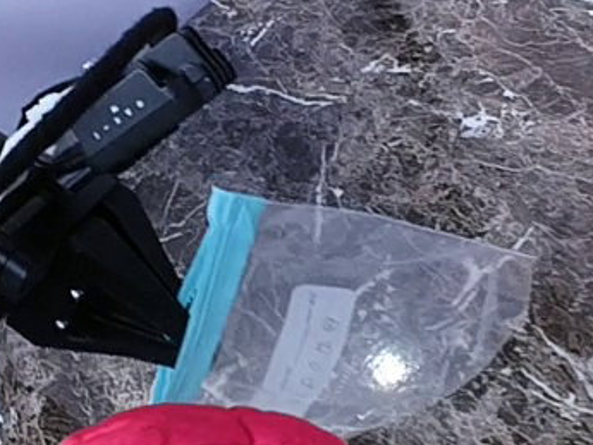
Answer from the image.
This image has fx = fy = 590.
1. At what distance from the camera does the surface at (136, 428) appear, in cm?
8.2
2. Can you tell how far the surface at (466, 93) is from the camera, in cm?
42.0
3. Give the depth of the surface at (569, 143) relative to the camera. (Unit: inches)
14.2
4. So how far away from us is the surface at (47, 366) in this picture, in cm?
44.4
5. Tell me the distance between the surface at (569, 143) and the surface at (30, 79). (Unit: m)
0.563
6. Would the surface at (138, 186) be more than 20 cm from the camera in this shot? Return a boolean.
True
